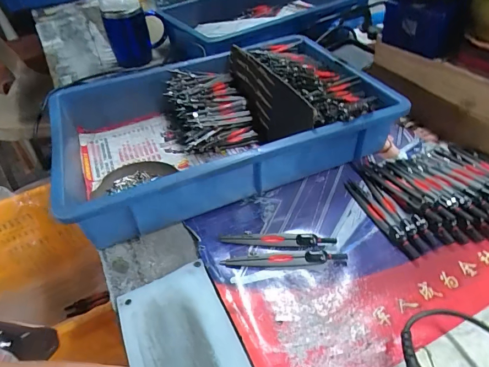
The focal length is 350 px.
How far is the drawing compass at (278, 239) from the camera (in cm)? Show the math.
Edge pixels: (219, 239), (337, 241)
Real size ≈ 13.1 cm
Apparent size = √((337 - 219)² + (241 - 239)²) = 118 px
Distance = focal length · real size / apparent size = 350 · 13.1 / 118 = 38.9 cm
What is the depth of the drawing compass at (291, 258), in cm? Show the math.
Edge pixels: (220, 264), (347, 255)
Real size ≈ 13.6 cm
Apparent size = √((347 - 220)² + (264 - 255)²) = 127 px
Distance = focal length · real size / apparent size = 350 · 13.6 / 127 = 37.5 cm
